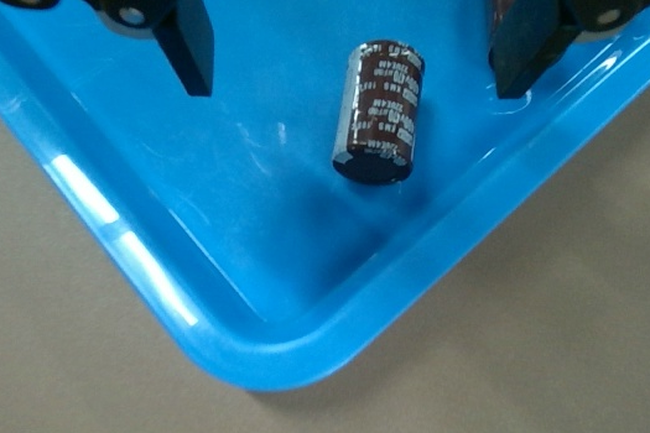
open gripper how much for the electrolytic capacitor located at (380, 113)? 2.7 cm
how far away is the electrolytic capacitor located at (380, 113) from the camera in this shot 16.5 cm
